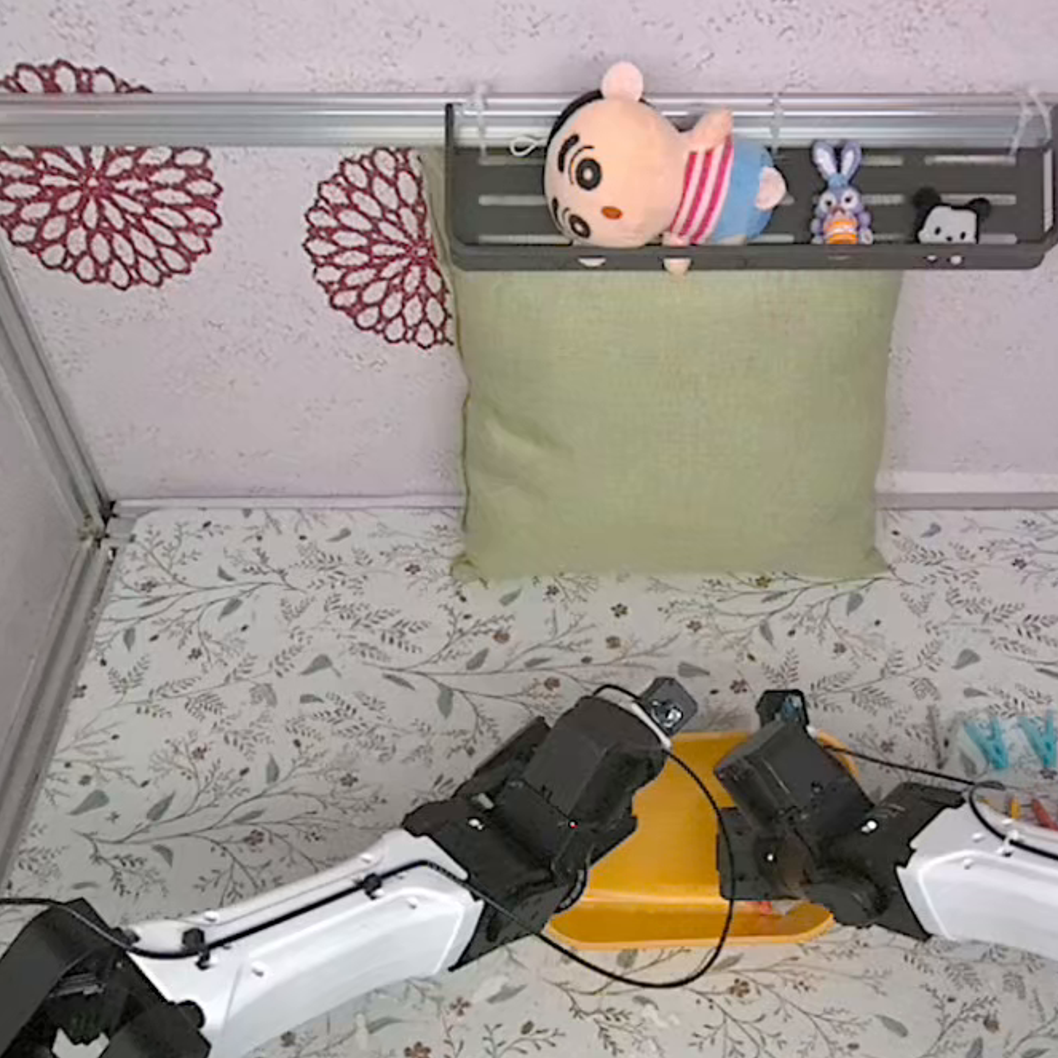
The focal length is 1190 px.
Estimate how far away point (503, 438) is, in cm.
107.6
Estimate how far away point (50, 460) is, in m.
1.199
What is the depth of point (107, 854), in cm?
98.5
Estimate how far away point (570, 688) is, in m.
1.097
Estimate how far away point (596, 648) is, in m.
1.128
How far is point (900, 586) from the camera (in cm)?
118.0
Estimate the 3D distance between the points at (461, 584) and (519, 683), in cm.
13.2
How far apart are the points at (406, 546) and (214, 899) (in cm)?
40.9
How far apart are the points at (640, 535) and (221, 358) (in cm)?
44.4
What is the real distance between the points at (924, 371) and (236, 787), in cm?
76.6
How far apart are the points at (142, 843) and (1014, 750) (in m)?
0.753
